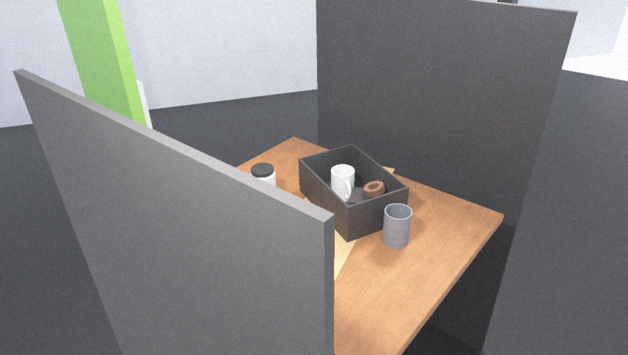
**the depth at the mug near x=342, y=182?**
About 1.36m.

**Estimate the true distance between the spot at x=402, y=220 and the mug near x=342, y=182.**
Roughly 0.26m in a straight line.

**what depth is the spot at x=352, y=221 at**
About 1.21m.

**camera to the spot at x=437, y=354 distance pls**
It's 1.86m away.

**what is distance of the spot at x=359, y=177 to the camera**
That's 1.48m.

